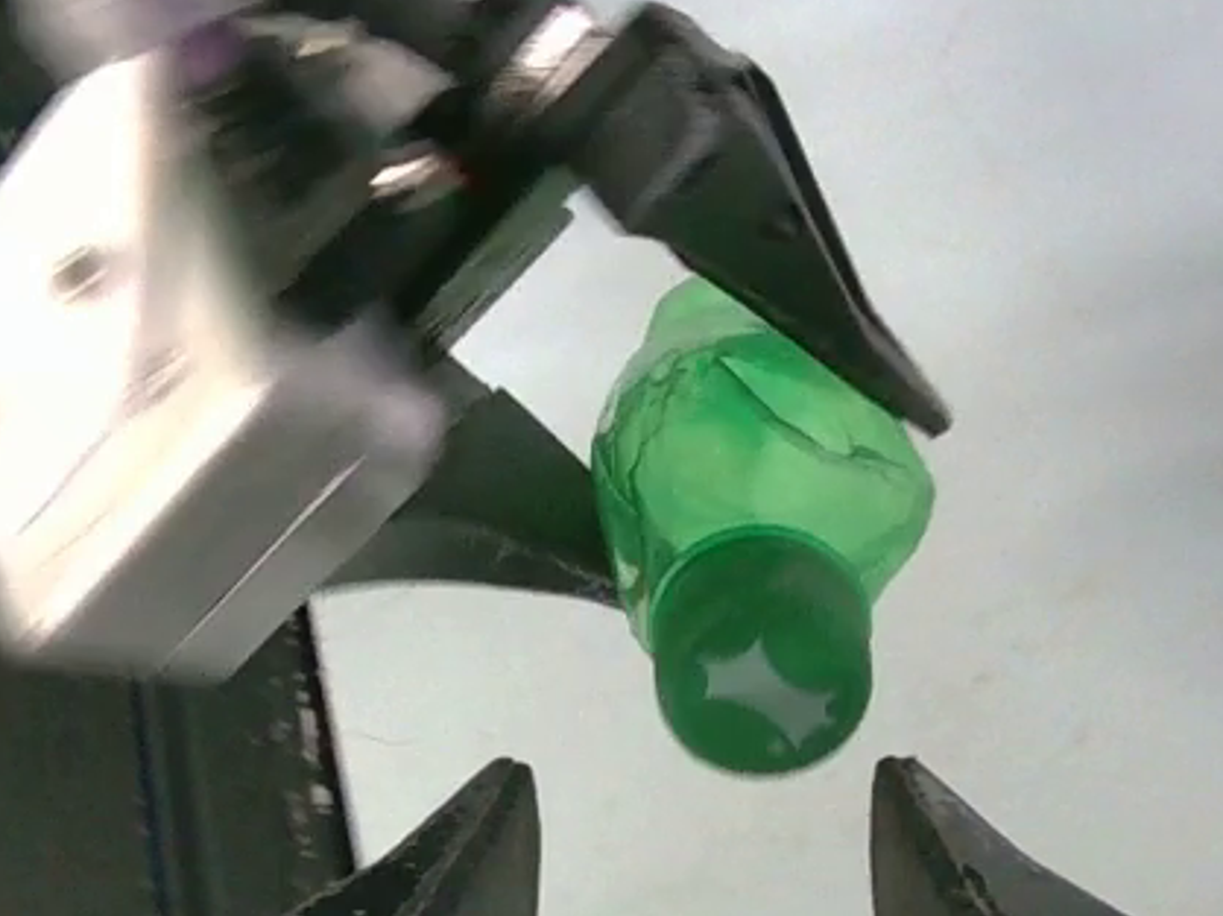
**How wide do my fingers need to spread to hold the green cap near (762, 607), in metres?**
approximately 0.030 metres

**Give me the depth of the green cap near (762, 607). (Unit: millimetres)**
approximately 169 millimetres

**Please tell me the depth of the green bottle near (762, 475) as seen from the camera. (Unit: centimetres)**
approximately 19.8 centimetres

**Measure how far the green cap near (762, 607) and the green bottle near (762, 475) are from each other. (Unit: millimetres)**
approximately 36 millimetres

